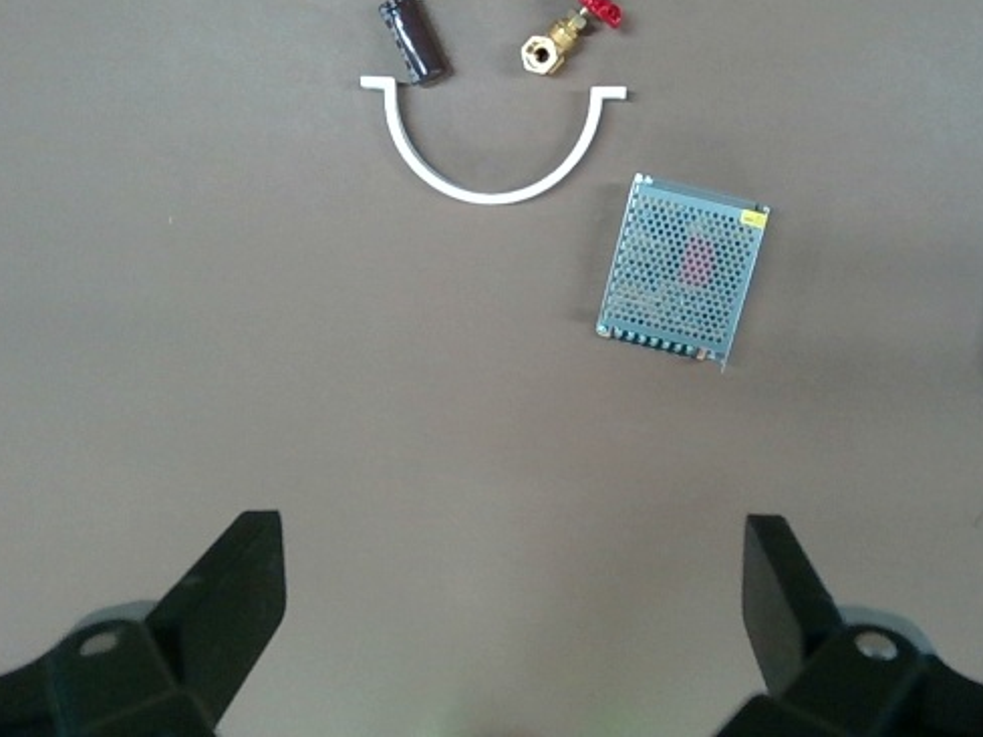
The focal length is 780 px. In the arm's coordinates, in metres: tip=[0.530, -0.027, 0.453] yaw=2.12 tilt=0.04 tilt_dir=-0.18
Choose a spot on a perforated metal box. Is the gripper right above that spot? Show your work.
Perforated metal box: pixel (687, 238)
Going straight down, the gripper lands at: (566, 271)
Gap right in the picture ≈ 0.091 m
Gap up in the picture ≈ 0.028 m
Picture right, in the arm's axes = (cos(yaw), sin(yaw)) = (cos(2.12), sin(2.12)) = (-0.522, 0.853)
Picture up, in the arm's axes = (-sin(yaw), cos(yaw)) = (-0.853, -0.522)
Move = gap right × picture right + gap up × picture up = 0.091 × (-0.522, 0.853) + 0.028 × (-0.853, -0.522) = (-0.071, 0.063) m
Goal = tip + move = (0.530, -0.027) + (-0.071, 0.063) = (0.459, 0.036) m
Length of the move = √((-0.071)² + 0.063²) = 0.095 m
Lined up (within 0.02 m)? 0.095 ≥ 0.02, so no
